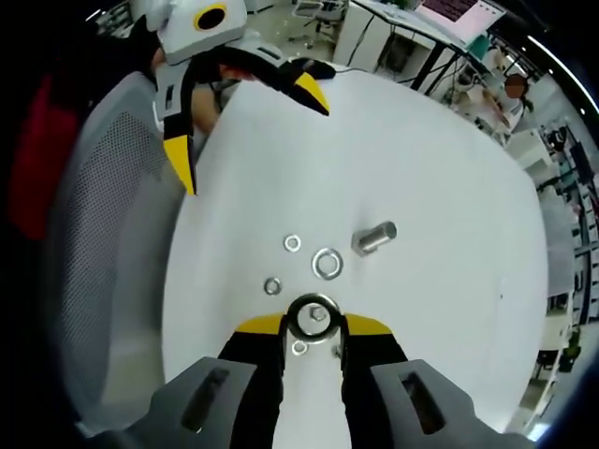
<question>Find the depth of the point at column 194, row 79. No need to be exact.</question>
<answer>Roughly 0.13 metres.</answer>
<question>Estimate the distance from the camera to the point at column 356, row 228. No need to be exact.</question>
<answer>Roughly 0.24 metres.</answer>
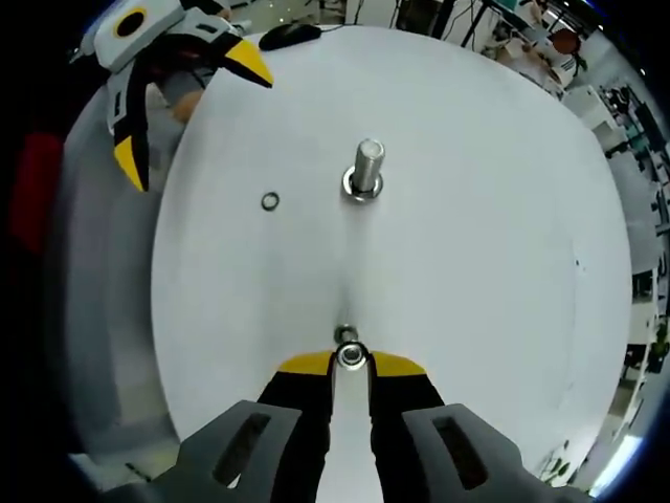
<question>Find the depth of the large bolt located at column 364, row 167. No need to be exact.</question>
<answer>Roughly 0.15 metres.</answer>
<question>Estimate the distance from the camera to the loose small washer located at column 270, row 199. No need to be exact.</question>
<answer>Roughly 0.20 metres.</answer>
